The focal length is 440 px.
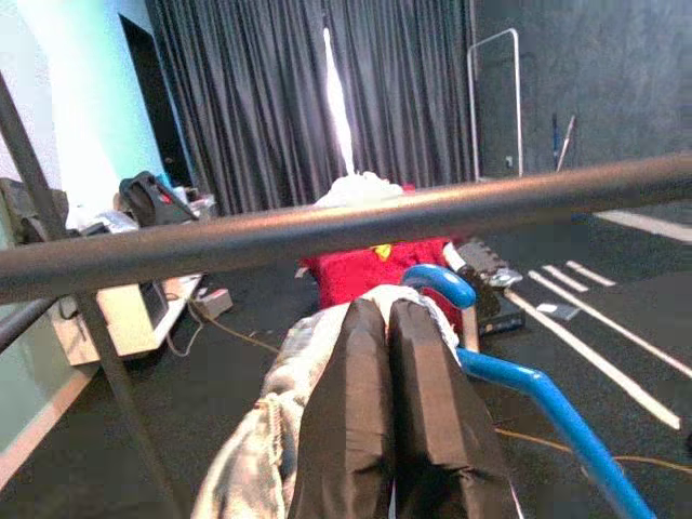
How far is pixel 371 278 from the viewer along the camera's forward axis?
4.264 feet

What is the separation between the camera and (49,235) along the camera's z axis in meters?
0.55

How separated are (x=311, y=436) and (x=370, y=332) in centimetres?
2.1

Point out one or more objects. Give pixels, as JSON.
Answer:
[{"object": "hook", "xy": [439, 283]}]

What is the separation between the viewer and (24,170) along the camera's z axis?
1.718 feet

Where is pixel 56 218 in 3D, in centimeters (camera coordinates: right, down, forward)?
(-36.7, -5.5, 54.8)

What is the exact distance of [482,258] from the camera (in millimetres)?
1371

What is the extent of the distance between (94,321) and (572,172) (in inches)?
23.17

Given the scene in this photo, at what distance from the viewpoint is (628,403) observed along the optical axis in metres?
1.25

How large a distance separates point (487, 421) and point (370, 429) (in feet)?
0.06

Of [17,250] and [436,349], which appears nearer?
[436,349]

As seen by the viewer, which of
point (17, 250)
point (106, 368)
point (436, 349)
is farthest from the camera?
point (106, 368)

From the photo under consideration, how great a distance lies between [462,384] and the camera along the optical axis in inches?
2.77

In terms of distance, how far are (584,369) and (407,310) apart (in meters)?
1.55

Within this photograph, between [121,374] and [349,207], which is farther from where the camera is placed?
[121,374]

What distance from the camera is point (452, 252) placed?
1293 mm

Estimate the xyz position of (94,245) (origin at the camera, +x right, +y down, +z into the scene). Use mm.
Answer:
(-102, -7, 174)

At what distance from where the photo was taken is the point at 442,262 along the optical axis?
130.8 cm
